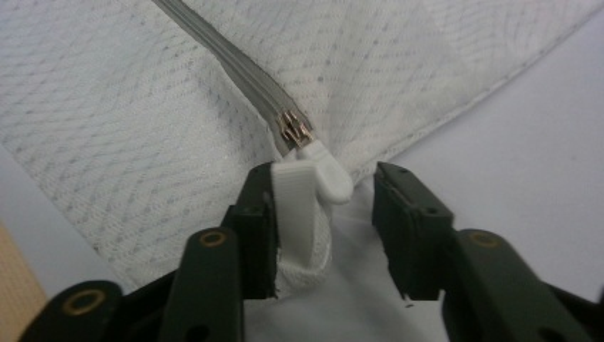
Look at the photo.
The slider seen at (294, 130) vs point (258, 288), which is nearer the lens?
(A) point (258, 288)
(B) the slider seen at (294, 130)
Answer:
A
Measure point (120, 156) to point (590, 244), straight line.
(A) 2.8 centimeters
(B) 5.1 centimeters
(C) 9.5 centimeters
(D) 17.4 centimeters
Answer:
D
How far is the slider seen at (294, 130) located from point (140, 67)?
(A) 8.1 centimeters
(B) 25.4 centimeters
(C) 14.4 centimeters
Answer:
A
